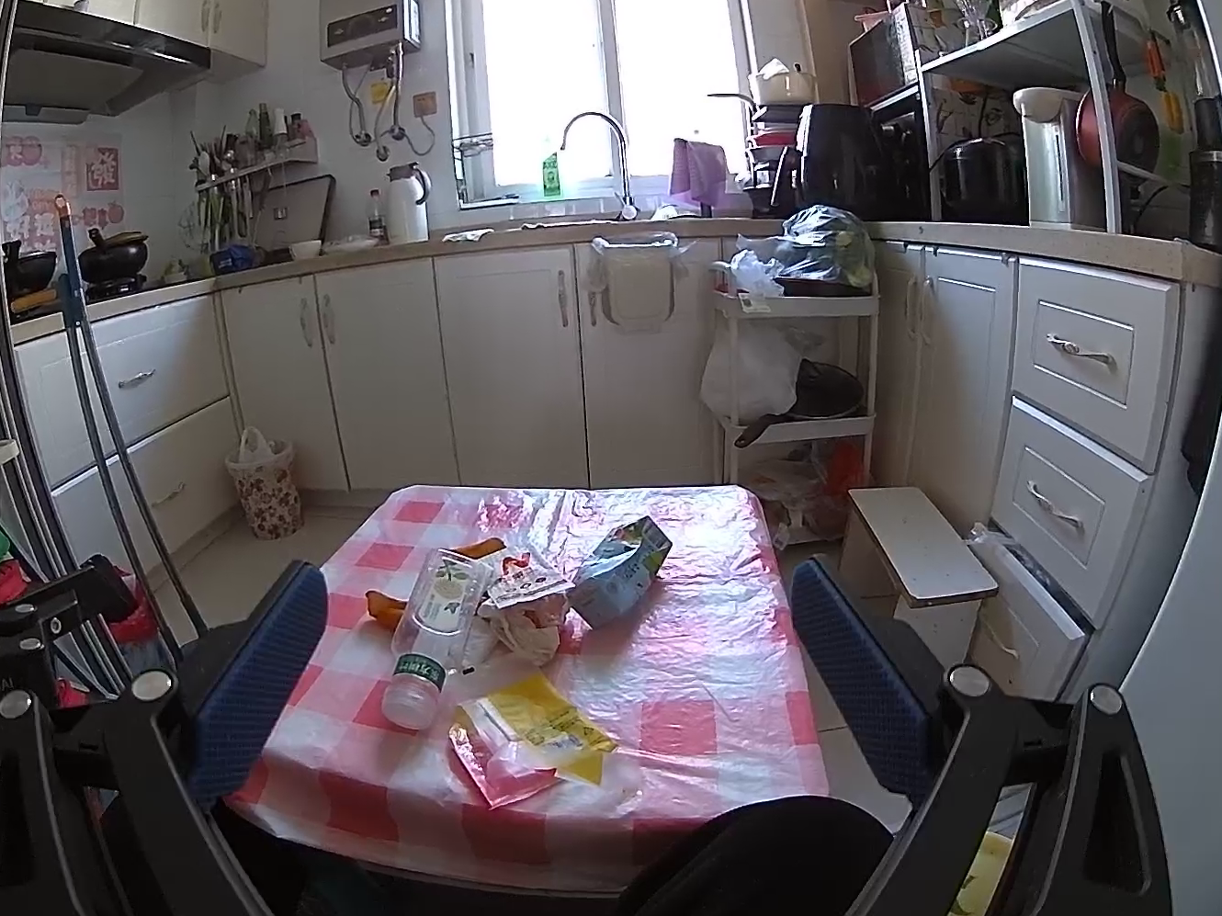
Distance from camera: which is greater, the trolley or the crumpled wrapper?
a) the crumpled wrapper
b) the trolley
b
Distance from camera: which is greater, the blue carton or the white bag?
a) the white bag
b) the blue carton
a
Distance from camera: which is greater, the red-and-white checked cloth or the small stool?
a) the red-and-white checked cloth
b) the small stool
b
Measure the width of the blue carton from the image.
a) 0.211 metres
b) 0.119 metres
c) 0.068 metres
c
